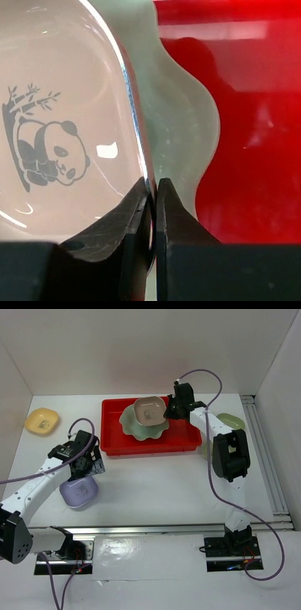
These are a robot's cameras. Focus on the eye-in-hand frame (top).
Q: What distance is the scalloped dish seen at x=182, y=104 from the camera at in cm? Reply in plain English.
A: The depth is 16.2 centimeters.
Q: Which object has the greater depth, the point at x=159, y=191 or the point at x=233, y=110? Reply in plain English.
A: The point at x=233, y=110 is the more distant one.
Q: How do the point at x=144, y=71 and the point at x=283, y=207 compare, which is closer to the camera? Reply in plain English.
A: That's the point at x=144, y=71.
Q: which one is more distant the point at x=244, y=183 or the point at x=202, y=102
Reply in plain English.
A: The point at x=244, y=183 is deeper.
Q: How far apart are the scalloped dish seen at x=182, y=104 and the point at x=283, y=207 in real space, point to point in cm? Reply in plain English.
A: They're about 10.0 centimeters apart.
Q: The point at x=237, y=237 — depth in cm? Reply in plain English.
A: Around 21.9 centimeters.
